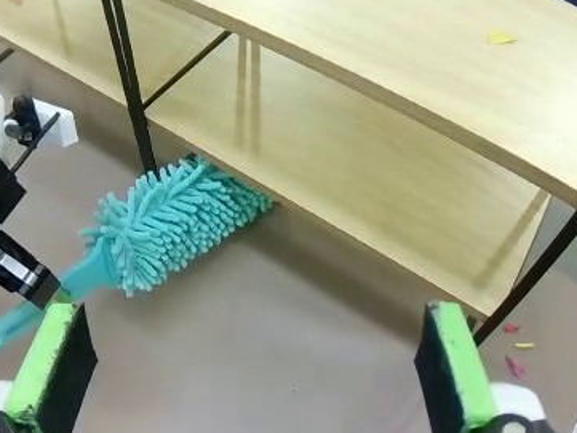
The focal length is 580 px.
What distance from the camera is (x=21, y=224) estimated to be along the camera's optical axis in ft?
2.236

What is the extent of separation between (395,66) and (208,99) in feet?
0.885

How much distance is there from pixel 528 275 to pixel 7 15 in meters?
0.679

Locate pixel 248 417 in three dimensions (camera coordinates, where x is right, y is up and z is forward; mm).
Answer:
(-39, -210, 577)

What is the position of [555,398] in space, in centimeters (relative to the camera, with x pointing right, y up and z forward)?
(30.7, -21.1, 59.2)

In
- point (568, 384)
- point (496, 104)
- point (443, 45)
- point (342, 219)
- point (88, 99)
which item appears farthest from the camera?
point (88, 99)

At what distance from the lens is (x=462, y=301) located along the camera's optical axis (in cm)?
48.1

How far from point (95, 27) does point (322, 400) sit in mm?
508

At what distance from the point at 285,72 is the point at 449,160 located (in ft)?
0.669

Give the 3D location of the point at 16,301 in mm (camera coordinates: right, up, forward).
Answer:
(-320, -105, 628)

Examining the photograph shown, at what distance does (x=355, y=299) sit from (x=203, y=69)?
0.310 meters

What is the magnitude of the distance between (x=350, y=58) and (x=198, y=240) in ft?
0.921

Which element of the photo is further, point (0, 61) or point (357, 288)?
point (0, 61)

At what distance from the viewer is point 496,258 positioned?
50.4 centimetres

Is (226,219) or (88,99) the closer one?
(226,219)

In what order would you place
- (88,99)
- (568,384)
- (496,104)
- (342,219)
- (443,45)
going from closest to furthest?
(496,104), (443,45), (342,219), (568,384), (88,99)

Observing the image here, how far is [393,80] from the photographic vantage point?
36.3 cm

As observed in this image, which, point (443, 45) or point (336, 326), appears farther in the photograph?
point (336, 326)

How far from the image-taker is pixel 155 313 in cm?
63.2

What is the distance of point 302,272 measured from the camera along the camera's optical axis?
2.196 ft

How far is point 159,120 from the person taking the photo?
1.882 ft

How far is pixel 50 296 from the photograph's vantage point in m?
0.423

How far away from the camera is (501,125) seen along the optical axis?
349 mm
